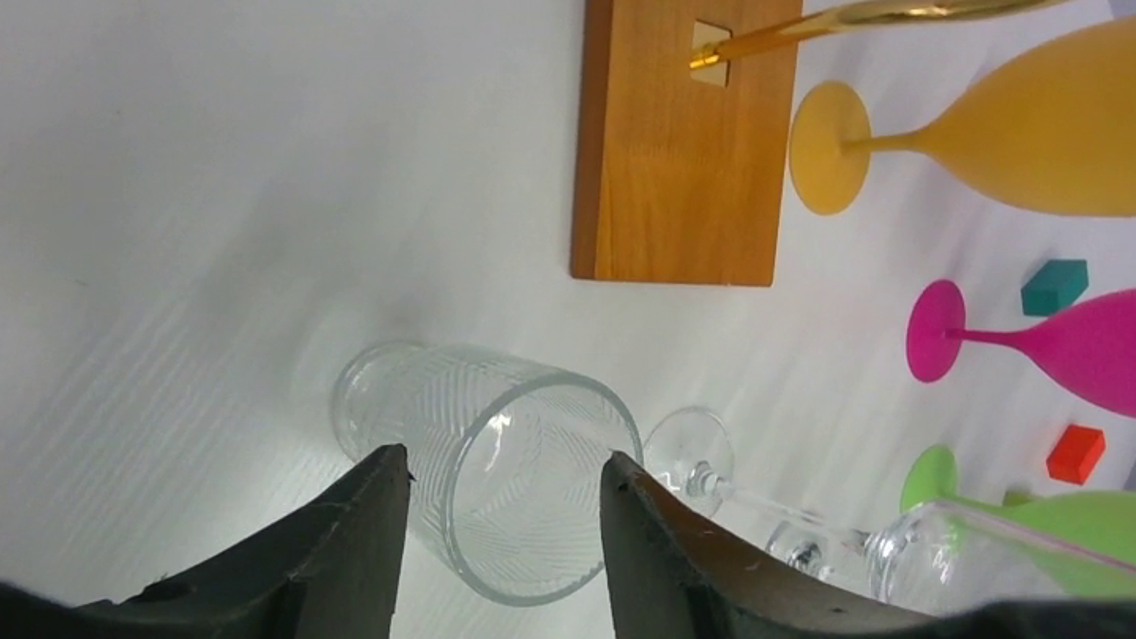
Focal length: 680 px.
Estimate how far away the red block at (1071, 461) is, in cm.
64.7
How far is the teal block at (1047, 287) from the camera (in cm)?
52.9
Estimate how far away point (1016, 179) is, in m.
0.297
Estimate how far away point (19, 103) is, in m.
0.204
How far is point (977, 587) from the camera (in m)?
0.249
